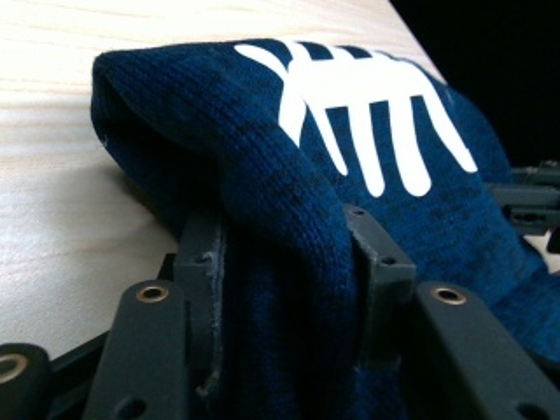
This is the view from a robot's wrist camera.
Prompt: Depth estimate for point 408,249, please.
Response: around 4.8 inches

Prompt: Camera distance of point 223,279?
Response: around 3.3 inches

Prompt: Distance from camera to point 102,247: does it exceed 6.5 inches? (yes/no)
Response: no

